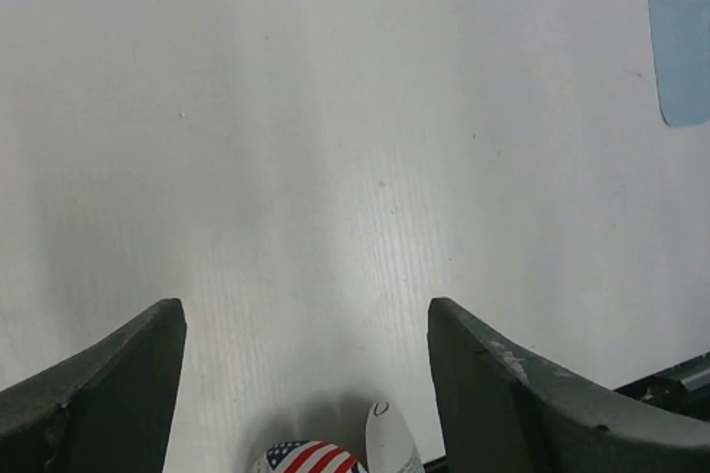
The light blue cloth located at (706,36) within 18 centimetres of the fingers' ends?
no
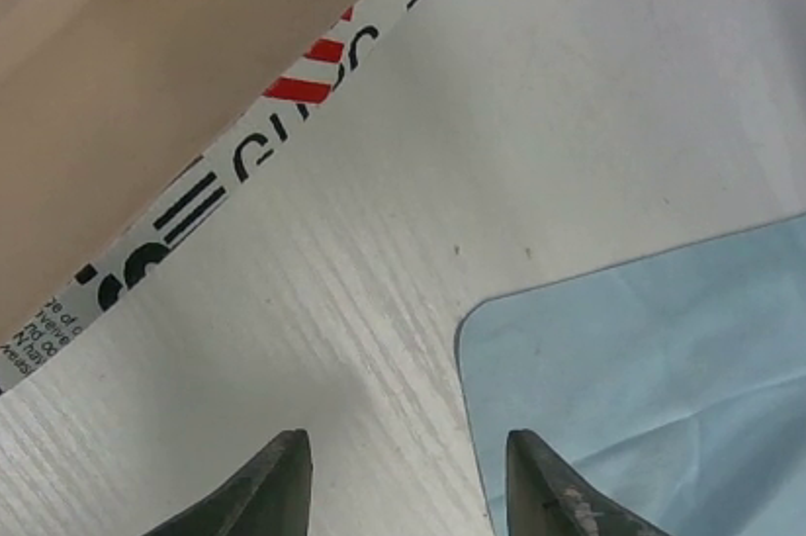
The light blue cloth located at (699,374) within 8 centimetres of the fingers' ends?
no
